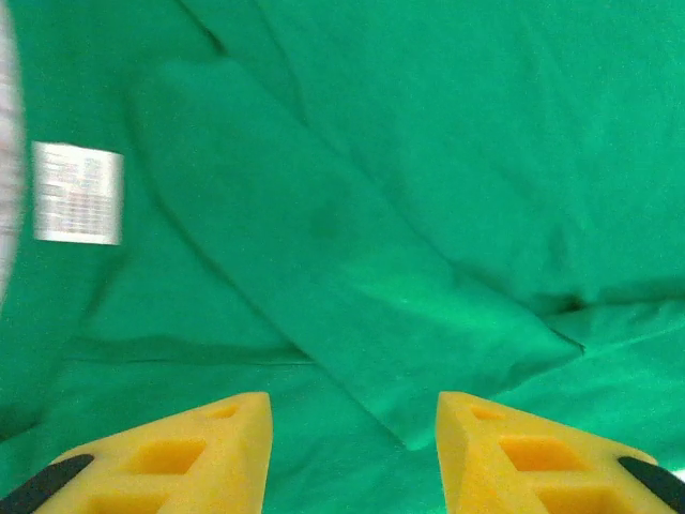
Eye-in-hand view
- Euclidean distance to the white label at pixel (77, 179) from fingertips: 4.6 inches
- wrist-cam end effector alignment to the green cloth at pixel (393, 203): 0.6 inches to the right and 0.7 inches up
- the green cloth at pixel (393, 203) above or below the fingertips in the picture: above
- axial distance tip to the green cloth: 3.8 inches
